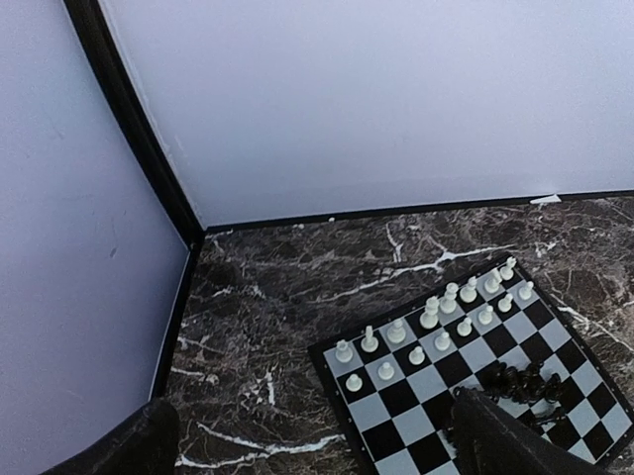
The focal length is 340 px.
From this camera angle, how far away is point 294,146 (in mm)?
453

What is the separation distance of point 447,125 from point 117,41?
44.8 cm

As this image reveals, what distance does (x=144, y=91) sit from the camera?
0.392 metres

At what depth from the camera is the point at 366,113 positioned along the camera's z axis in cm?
41.1

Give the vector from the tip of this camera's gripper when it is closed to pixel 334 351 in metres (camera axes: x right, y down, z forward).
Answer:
(0.025, 0.065, 0.253)

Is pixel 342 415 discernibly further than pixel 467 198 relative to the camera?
No

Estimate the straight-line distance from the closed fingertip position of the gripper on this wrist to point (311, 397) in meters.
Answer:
0.263

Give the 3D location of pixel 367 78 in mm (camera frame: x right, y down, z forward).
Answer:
(71, -194, 377)

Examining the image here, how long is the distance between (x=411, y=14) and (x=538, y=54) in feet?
0.592

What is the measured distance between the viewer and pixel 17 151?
0.765ft

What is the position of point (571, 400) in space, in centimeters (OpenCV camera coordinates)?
(26.7, 16.4, 24.6)

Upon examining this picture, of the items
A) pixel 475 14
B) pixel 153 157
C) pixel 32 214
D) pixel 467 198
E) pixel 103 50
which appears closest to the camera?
pixel 32 214

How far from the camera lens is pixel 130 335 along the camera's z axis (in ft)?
1.271

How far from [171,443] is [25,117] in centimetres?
33.7

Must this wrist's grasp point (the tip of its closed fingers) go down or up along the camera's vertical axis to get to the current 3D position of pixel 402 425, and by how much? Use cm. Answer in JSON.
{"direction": "down", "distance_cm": 12.1}

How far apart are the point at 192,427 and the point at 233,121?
38.1 centimetres

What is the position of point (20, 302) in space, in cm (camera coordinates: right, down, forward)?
(-26.2, 5.8, 22.8)

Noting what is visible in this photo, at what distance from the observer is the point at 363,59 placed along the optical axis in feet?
1.180

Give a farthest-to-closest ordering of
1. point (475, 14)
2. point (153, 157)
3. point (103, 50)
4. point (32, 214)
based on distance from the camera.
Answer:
point (153, 157), point (103, 50), point (475, 14), point (32, 214)

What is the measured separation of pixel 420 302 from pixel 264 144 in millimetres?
288

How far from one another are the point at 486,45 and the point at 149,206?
1.677 ft

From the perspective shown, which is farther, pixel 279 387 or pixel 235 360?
pixel 235 360

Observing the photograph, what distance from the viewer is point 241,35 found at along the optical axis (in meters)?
0.341

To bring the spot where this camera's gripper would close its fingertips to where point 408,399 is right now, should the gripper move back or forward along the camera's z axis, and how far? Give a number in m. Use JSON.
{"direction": "forward", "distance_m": 0.203}

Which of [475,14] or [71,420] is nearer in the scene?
[71,420]

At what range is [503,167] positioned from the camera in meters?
0.452

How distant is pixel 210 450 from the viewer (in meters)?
0.301
